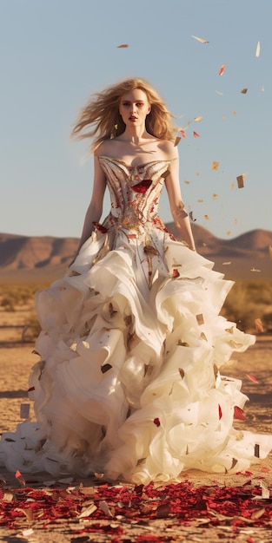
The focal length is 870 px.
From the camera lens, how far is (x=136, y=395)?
5891 millimetres

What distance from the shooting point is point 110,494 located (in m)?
5.49

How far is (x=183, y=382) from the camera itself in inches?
225

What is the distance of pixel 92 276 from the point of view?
6.07 m

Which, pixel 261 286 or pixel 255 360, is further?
pixel 261 286

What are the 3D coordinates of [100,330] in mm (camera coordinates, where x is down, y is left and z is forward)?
(397, 241, 5914)

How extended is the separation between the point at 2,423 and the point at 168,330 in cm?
413

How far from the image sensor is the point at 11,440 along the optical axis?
6980 millimetres

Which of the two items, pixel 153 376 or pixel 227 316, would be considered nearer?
pixel 153 376

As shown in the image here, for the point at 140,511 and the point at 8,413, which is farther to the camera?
the point at 8,413

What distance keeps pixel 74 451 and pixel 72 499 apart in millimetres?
843

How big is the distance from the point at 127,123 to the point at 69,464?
8.44ft

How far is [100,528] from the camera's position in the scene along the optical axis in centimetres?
478

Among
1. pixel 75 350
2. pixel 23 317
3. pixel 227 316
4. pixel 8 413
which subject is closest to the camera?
pixel 75 350

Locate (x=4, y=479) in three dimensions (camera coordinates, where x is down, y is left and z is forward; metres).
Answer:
(1.52, 0.96, 6.39)

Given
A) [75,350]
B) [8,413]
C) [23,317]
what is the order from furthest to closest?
[23,317] → [8,413] → [75,350]

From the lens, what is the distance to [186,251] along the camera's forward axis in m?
6.36

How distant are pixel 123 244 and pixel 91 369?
986 millimetres

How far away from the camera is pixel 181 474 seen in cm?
628

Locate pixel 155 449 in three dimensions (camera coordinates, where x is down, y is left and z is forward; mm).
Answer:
(1169, -125, 5719)

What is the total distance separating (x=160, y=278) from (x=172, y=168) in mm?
964

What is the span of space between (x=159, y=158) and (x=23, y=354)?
46.6 ft

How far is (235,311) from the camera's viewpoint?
1152 inches
